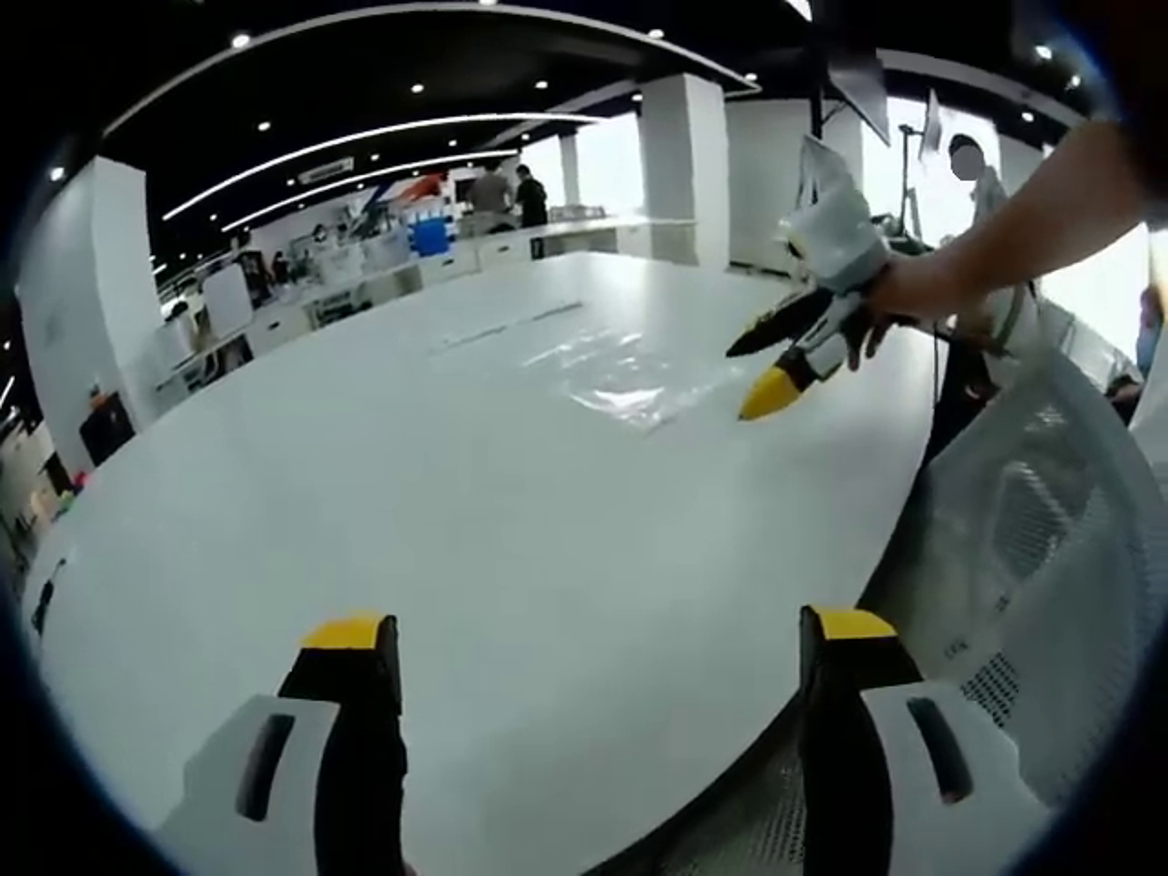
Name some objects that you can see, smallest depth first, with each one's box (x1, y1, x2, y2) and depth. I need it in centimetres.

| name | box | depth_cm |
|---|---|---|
| clear plastic bag | [524, 330, 743, 433] | 40.2 |
| white cabinet | [418, 248, 478, 287] | 194.2 |
| white cabinet | [478, 235, 531, 270] | 211.9 |
| white cabinet | [363, 266, 411, 307] | 269.8 |
| white cabinet | [617, 224, 653, 259] | 292.0 |
| white cabinet | [650, 224, 699, 266] | 325.6 |

